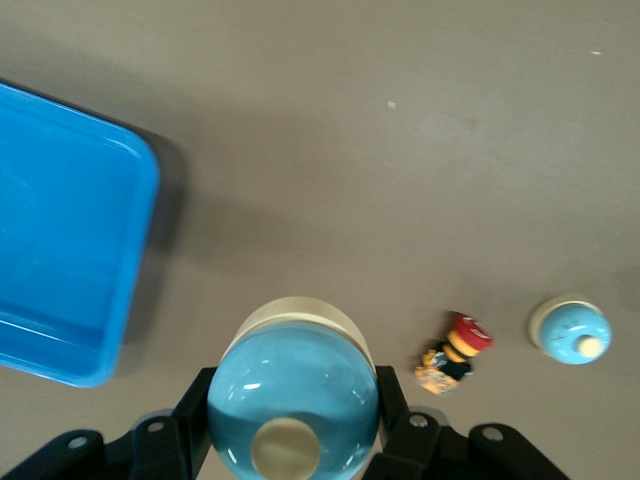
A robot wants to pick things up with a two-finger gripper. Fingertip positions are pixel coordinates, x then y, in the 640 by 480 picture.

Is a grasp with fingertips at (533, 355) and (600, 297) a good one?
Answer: Yes

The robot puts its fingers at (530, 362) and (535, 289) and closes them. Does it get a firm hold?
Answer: No

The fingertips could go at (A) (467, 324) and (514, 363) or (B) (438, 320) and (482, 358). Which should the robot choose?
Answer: B

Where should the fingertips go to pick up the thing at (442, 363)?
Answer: [[429, 330], [478, 367]]

